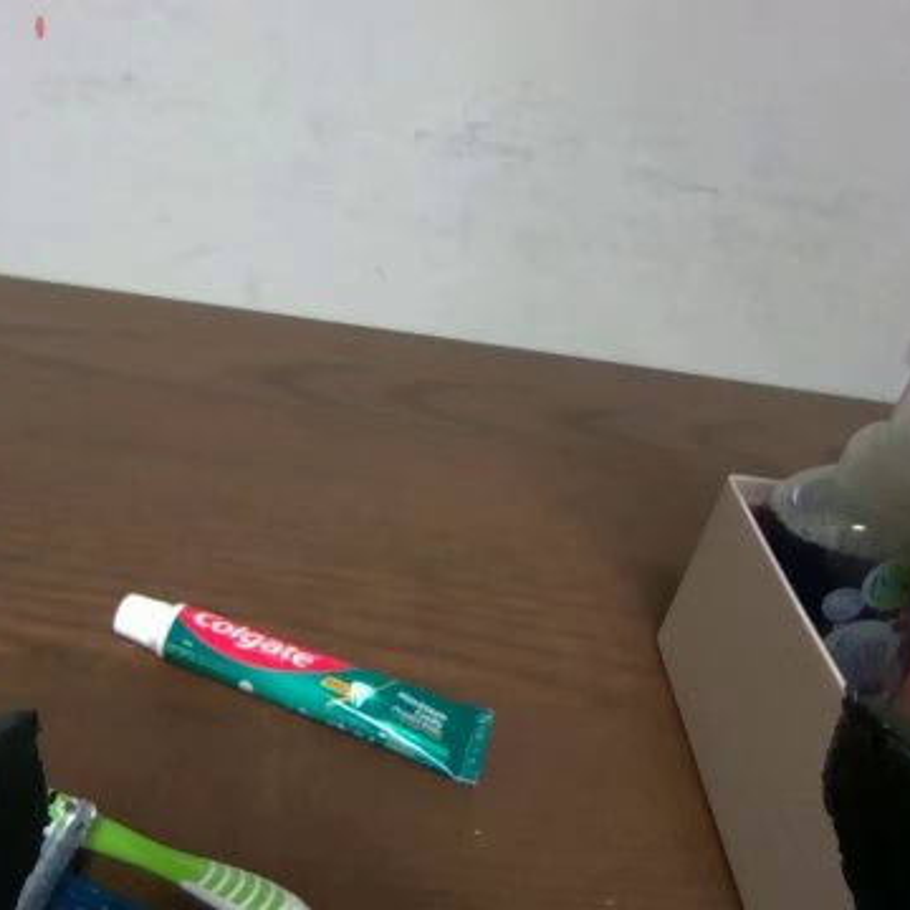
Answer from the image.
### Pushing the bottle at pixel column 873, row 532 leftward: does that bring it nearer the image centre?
yes

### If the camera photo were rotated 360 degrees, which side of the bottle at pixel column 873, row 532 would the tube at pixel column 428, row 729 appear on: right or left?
left

